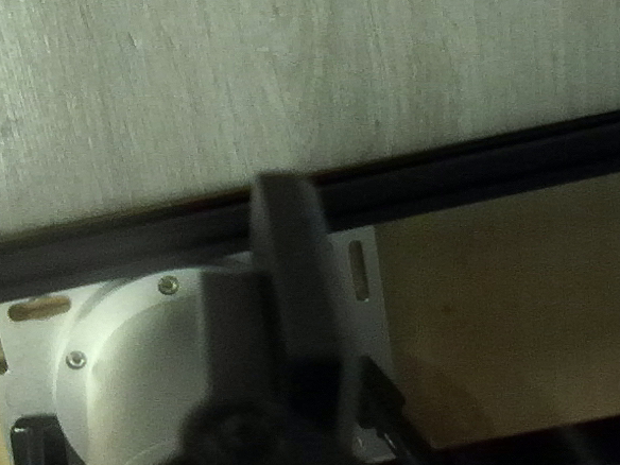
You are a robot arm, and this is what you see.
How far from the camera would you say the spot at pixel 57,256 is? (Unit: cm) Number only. 48.8
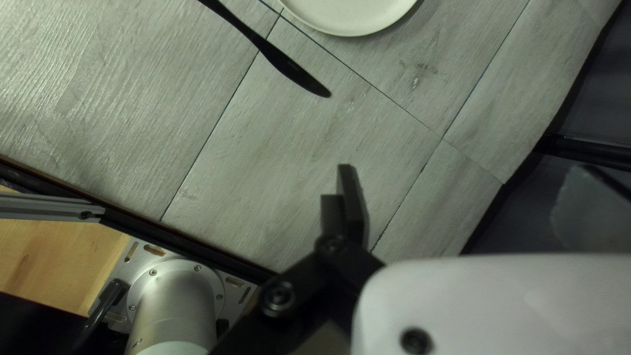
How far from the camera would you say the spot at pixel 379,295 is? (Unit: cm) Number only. 7.6
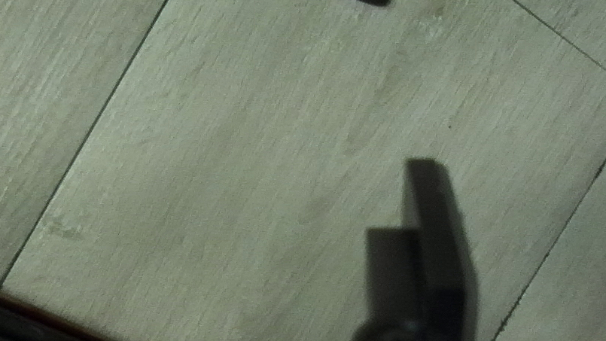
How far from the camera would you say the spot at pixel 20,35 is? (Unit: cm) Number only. 44.5
